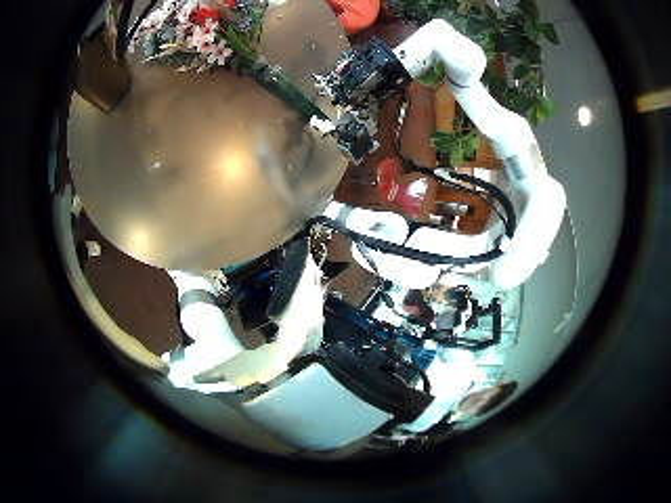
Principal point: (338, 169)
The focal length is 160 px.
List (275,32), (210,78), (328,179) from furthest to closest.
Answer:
(328,179)
(275,32)
(210,78)

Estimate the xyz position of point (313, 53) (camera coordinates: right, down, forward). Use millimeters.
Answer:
(-73, -345, 399)

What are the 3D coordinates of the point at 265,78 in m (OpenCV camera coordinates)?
(-0.154, -0.194, 0.288)

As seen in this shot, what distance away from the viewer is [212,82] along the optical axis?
234 millimetres

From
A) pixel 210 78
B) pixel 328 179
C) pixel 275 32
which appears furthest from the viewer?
pixel 328 179

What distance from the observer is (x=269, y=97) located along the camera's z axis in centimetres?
32.9

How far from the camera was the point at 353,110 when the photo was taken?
1.060ft

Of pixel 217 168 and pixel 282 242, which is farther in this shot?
pixel 282 242

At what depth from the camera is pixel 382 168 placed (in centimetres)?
155.6

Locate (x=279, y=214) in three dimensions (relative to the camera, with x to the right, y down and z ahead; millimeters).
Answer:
(-147, 113, 379)

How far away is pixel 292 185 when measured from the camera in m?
0.40

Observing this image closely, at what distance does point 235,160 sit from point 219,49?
0.703ft

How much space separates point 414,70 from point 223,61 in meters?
0.34

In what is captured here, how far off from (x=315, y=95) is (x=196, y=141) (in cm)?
32.4

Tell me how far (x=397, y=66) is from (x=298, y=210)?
0.41 metres

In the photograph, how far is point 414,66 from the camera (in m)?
0.24

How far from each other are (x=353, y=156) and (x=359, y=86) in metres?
0.13

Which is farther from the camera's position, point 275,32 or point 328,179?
point 328,179

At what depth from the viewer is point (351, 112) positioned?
32.9 centimetres

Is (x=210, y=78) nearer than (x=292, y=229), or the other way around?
(x=210, y=78)

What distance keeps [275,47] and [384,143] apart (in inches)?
87.37

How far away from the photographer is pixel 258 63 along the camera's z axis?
25.5 cm

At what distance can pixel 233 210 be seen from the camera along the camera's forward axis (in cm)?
29.5
